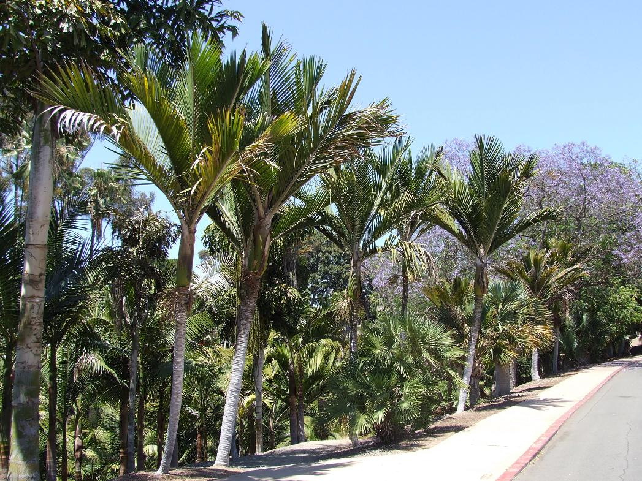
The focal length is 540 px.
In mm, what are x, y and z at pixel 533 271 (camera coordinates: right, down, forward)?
(8213, 1211, 21016)

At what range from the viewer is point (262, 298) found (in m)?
14.3

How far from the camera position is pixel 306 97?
9.04 meters

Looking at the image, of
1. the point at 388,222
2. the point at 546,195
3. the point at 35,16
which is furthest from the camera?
the point at 546,195

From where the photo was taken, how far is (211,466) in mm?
9617

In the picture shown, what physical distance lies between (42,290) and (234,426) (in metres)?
4.03

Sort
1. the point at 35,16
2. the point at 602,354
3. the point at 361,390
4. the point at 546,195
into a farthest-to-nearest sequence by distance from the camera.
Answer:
the point at 602,354 → the point at 546,195 → the point at 361,390 → the point at 35,16

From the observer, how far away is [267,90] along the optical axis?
9.32 metres

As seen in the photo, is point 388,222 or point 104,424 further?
point 104,424

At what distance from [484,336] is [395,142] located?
6256 millimetres

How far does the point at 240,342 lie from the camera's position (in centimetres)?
937

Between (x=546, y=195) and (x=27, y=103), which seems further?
(x=546, y=195)

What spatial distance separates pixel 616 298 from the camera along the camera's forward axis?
27891 mm

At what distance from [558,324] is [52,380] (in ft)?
66.8

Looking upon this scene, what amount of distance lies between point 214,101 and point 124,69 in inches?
54.7

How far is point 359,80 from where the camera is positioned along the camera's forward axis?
8.59 m

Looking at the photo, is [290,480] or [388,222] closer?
[290,480]

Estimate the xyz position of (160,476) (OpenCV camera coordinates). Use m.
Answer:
(-2.38, 3.50, 8.04)

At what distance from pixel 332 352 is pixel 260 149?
12.1 metres

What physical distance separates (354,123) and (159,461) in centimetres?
1654

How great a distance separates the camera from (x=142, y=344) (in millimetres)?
13984

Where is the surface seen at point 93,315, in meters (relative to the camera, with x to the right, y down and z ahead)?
(-5.76, 1.91, 13.73)

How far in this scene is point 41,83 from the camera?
761cm
